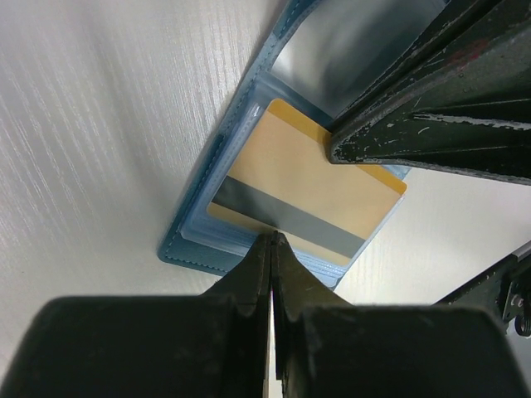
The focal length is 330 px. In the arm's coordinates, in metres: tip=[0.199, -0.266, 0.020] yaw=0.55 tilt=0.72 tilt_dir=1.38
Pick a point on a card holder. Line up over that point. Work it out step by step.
Card holder: pixel (294, 68)
Going straight down, the gripper lands at: (261, 232)
Error right in the picture ~ 0.012 m
Error up in the picture ~ 0.073 m
Picture right, in the arm's axes = (cos(yaw), sin(yaw)) = (cos(0.55), sin(0.55)) = (0.853, 0.523)
Picture up, in the arm's axes = (-sin(yaw), cos(yaw)) = (-0.523, 0.853)
Move = error right * picture right + error up * picture up = 0.012 * (0.853, 0.523) + 0.073 * (-0.523, 0.853) = (-0.028, 0.069) m
Target = tip + move = (0.199, -0.266) + (-0.028, 0.069) = (0.171, -0.197) m
Length of the move = sqrt((-0.028)**2 + 0.069**2) = 0.074 m
Lined up before the move (within 0.02 m)? 0.074 >= 0.02, so no
